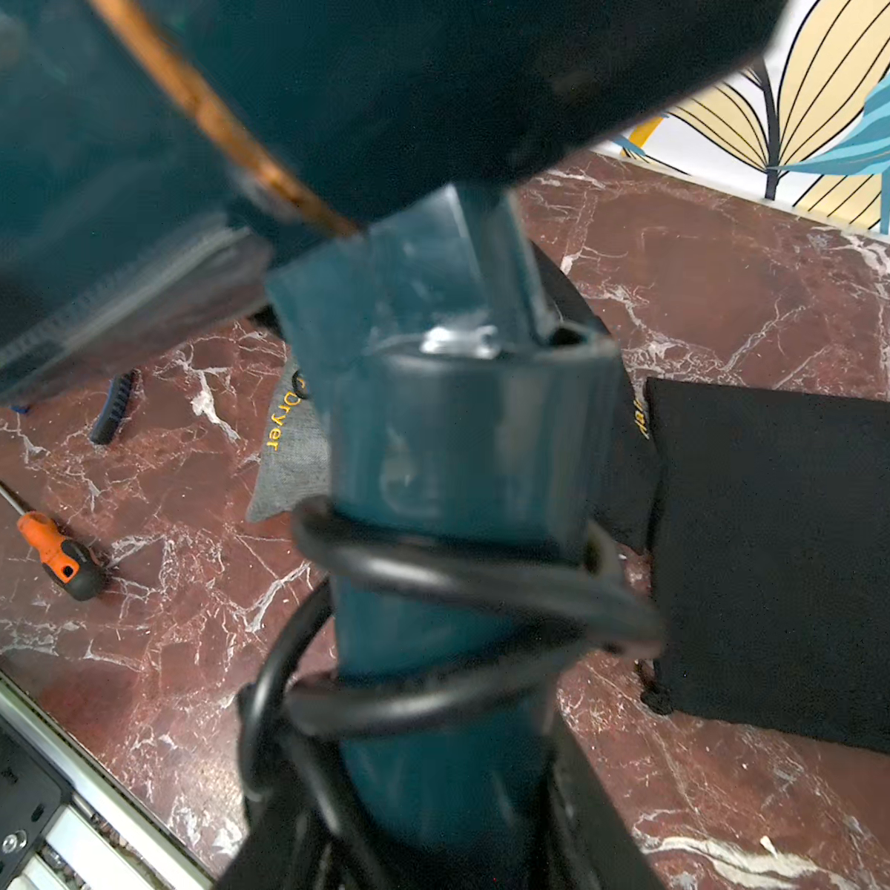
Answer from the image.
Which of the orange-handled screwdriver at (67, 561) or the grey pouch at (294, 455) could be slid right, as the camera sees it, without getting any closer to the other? The grey pouch.
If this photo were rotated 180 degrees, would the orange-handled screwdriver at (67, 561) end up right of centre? Yes.
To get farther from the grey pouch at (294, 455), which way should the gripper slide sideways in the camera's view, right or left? Right.
